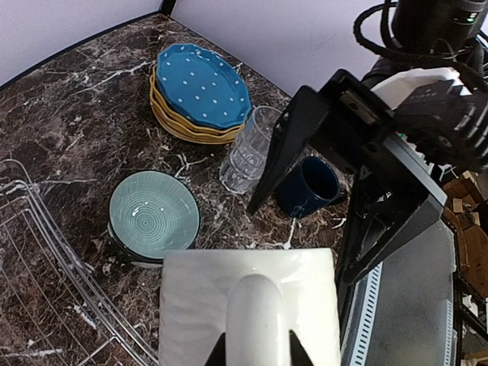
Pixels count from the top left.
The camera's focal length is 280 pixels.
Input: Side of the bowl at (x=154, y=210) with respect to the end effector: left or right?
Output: Left.
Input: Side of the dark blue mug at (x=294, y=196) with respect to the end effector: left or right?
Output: Right.
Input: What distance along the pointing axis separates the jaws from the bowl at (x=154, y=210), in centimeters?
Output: 23.5 centimeters.
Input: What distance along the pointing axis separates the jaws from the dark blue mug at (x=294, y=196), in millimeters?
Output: 368 millimeters.
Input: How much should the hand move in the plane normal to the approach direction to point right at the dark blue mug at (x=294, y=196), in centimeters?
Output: Right 6.7 centimeters, then down 10.6 centimeters.
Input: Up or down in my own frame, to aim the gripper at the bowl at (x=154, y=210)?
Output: Down.
